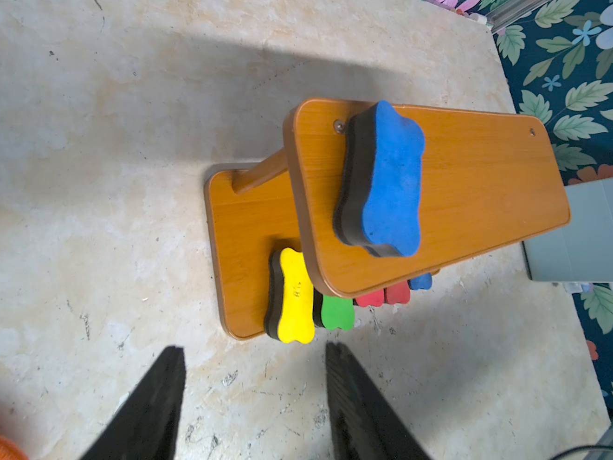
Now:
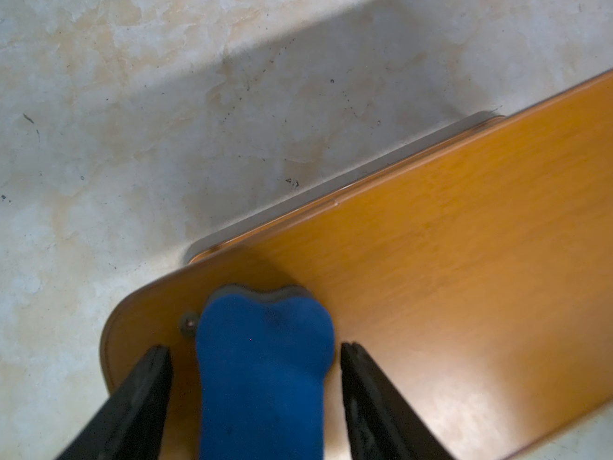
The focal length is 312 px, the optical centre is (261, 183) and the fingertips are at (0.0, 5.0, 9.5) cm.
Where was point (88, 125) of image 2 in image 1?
[151, 37]
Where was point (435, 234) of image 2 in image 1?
[438, 143]
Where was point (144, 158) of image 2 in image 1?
[191, 84]
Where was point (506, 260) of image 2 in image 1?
[461, 169]
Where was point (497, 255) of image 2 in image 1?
[458, 165]
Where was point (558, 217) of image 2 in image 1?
[478, 161]
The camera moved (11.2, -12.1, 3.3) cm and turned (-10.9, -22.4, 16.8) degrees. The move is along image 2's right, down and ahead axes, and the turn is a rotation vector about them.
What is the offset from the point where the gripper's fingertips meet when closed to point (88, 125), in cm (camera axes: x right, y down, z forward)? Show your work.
In image 1: (151, 37)
Lens distortion: small
With the camera's turn undone = (151, 37) rotated by (10.9, 22.4, -16.8) degrees = (225, -3)
Disparity in x = 225 − 88 = 137 px
Pixels from centre = 225 − 261 = -36 px
Depth = (focal length × move right − pixels from centre × move ahead) / disparity = (312 × 11.2 − (-36) × 3.3) / 137 = (3494.4 − (-118.8)) / 137 = 3613.2 / 137 = 26.4 cm
Right of the camera ≈ -14.6 cm
Down from the camera ≈ -4.6 cm
From the fingertips = (right, down, depth) − fingertips = (-14.6, -4.6, 26.4) − (0.0, 5.0, 9.5) = (-14.6, -9.6, 16.9) cm
If I closed now, would that point be between the fingertips? no
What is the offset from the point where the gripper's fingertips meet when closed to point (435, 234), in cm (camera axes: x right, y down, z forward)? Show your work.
In image 1: (438, 143)
Lens distortion: small
With the camera's turn undone = (438, 143) rotated by (10.9, 22.4, -16.8) degrees = (640, -50)
Disparity in y = -50 − 234 = -284 px
Pixels from centre = -50 − 183 = -233 px
Depth = (focal length × move down − pixels from centre × move ahead) / disparity = (312 × (-12.1) − (-233) × 3.3) / (-284) = (-3775.2 − (-768.9)) / (-284) = -3006.3 / (-284) = 10.6 cm
Right of the camera = (x − centre x) × depth / focal length = (435 − 261) × 10.6 / 312 = 5.9 cm
Down from the camera = (y − centre y) × depth / focal length = (234 − 183) × 10.6 / 312 = 1.7 cm
From the fingertips = (right, down, depth) − fingertips = (5.9, 1.7, 10.6) − (0.0, 5.0, 9.5) = (5.9, -3.3, 1.1) cm
If I closed now, would that point be between the fingertips? no
